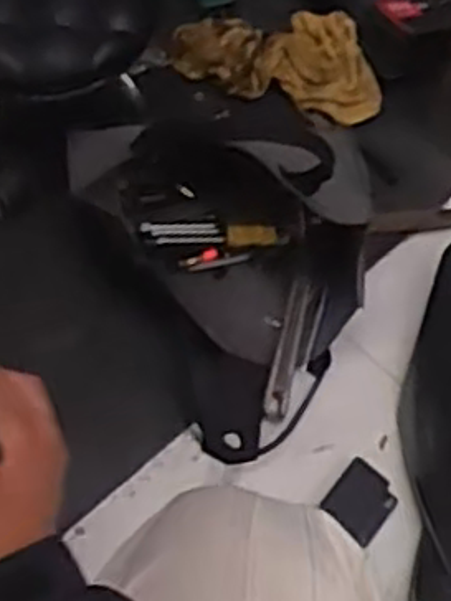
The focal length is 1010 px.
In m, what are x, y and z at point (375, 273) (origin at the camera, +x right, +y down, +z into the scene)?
(0.174, -0.032, 1.168)

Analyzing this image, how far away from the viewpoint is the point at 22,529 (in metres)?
0.436

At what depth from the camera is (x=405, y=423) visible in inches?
42.34

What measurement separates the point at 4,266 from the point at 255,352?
292 millimetres

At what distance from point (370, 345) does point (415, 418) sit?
89 millimetres

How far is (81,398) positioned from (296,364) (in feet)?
0.739

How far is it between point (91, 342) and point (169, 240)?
146mm

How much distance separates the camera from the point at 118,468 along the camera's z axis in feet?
3.332

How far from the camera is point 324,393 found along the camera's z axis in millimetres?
1073

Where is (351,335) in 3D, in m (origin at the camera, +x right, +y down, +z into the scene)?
(0.136, 0.037, 1.102)

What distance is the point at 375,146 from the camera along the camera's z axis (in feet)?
4.020

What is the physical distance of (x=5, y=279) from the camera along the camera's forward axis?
111.1 centimetres

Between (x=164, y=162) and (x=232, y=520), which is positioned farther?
(x=164, y=162)

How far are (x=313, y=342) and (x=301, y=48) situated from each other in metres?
0.409

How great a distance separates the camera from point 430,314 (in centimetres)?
109.4

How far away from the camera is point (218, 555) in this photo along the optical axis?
0.547 metres

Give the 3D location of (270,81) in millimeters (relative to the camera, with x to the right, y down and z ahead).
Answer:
(57, -277, 1262)

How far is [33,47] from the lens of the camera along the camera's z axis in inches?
41.26

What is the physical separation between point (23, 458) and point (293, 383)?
2.163ft
